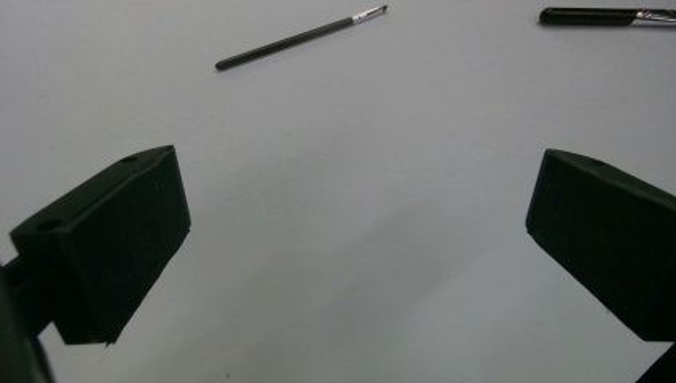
Estimate the real-world distance between the spot at [262, 74] and the spot at [659, 34]. 32.1 cm
Estimate the real-world distance between the spot at [547, 83] and the spot at [359, 88]. 13.7 cm
Estimate the real-world distance between the spot at [23, 163] and the spot at [319, 311]. 18.8 cm
The spot at [319, 311] further away than the spot at [659, 34]? Return a boolean. false
How much distance separates the camera from the spot at [23, 163]? 19.4 cm
